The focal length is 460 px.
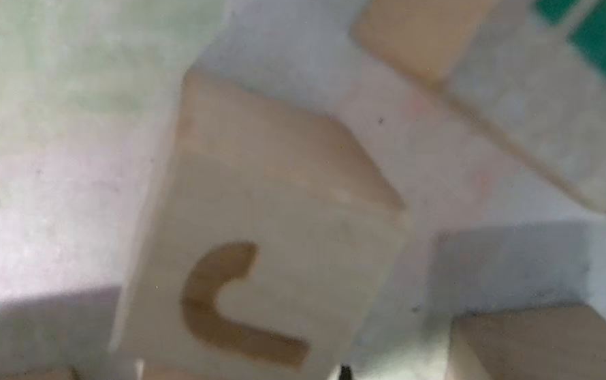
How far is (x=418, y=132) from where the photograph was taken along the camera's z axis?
0.280 ft

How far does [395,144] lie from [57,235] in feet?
0.208

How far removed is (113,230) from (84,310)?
0.018 metres

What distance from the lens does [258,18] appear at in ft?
0.230

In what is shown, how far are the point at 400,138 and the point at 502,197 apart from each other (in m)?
0.025

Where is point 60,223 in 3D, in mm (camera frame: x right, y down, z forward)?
(-44, 6, 78)

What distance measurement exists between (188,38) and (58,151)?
2.9cm

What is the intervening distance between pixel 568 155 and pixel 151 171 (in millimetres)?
59

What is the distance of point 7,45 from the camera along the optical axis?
63 millimetres

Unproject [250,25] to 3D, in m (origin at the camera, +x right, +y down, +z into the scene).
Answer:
(-0.008, -0.024, 0.070)

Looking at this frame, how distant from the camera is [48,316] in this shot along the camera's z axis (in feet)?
0.284

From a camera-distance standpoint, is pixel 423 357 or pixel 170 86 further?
pixel 423 357

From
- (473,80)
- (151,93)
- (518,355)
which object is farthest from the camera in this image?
(518,355)

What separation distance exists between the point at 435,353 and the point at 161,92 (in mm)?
79

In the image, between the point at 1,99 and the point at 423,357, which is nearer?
the point at 1,99

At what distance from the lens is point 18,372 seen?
0.301 ft

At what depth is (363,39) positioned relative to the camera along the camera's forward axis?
0.229ft

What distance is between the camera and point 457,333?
106 mm

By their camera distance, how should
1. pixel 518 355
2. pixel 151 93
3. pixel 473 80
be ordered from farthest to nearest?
1. pixel 518 355
2. pixel 151 93
3. pixel 473 80

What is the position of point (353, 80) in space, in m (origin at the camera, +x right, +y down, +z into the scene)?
(0.008, -0.017, 0.078)

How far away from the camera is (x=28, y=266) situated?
8.1 cm

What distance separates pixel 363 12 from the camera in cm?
7.3

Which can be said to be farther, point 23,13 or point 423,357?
point 423,357
